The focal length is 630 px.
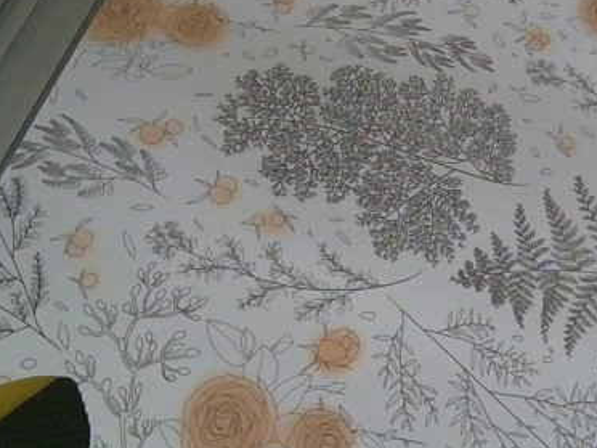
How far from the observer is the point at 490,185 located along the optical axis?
31.3 cm

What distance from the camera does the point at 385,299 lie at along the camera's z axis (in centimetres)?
29.7

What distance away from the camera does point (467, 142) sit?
1.050 feet

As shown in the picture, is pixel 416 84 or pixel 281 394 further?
pixel 416 84

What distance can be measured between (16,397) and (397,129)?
0.853 feet

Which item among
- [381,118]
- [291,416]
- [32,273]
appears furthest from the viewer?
[381,118]

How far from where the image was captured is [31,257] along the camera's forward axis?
0.31 metres

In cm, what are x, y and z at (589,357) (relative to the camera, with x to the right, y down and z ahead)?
(13.8, 6.4, 28.7)

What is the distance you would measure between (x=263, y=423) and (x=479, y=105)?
0.19 meters

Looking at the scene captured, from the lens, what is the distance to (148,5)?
13.62 inches

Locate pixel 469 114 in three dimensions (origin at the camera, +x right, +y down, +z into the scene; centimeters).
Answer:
(9.2, -5.8, 32.5)

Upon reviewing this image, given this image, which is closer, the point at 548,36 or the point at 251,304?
the point at 251,304

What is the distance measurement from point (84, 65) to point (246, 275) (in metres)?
0.14

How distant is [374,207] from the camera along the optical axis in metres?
0.31

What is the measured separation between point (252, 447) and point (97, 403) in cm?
6.9

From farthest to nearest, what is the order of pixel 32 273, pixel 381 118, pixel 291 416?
pixel 381 118
pixel 32 273
pixel 291 416

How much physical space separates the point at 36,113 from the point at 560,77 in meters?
0.28

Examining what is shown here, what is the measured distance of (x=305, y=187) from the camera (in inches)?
12.36

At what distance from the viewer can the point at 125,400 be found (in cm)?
28.7

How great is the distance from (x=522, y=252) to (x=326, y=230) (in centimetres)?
9.8

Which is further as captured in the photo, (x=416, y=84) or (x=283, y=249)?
(x=416, y=84)

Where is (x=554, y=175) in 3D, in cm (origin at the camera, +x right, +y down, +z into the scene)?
(13.4, -2.5, 31.4)

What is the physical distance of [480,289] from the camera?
29.7cm
